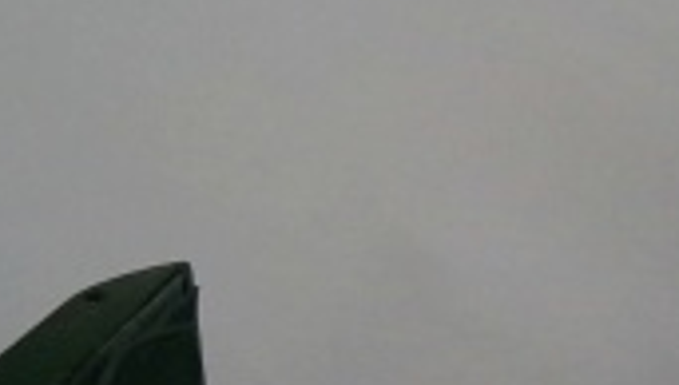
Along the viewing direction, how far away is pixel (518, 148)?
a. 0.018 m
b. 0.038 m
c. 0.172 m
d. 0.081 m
c. 0.172 m
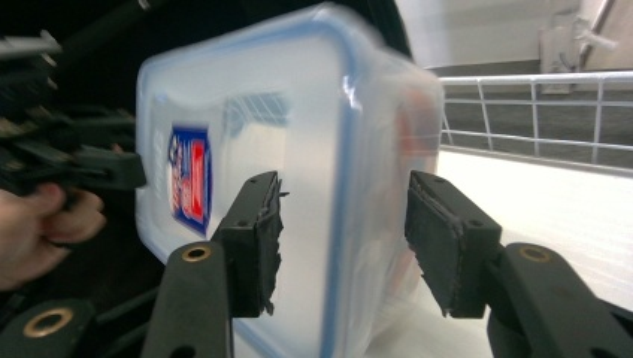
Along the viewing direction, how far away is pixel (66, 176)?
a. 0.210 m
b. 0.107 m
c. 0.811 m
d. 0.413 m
a. 0.210 m
